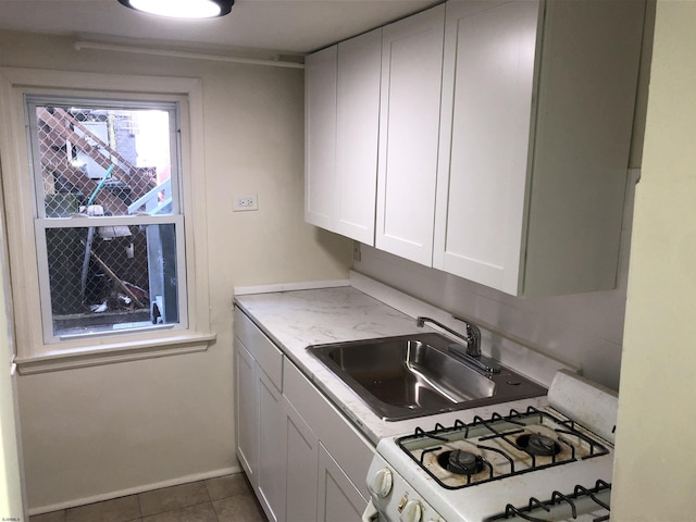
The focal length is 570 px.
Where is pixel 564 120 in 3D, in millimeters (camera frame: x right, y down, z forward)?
(563, -365, 1468)

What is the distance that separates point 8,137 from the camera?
242cm

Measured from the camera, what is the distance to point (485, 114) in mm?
1579

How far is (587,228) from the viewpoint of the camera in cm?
157

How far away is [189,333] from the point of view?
2928mm

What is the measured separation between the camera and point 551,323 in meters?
1.87

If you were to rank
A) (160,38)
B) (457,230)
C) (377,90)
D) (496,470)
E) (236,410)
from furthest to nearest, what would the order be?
(236,410)
(160,38)
(377,90)
(457,230)
(496,470)

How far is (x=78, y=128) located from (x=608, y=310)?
2363mm

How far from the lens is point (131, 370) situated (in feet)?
9.20

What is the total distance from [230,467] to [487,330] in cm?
173

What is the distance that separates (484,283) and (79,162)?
6.59 feet

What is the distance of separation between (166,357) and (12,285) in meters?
0.77

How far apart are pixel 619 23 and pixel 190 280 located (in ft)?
7.20

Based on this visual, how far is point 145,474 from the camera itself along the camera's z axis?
292 centimetres

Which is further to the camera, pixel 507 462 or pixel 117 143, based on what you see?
pixel 117 143

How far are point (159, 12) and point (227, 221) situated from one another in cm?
118

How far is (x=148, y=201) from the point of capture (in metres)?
2.79

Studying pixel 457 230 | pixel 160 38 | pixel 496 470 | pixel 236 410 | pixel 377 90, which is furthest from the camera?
pixel 236 410

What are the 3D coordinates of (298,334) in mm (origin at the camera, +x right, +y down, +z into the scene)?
(-205, 305, 2348)

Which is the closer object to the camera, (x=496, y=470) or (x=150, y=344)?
(x=496, y=470)

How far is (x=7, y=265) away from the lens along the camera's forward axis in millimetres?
2434

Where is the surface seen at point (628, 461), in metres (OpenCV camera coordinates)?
(0.35, 0.25, 0.71)
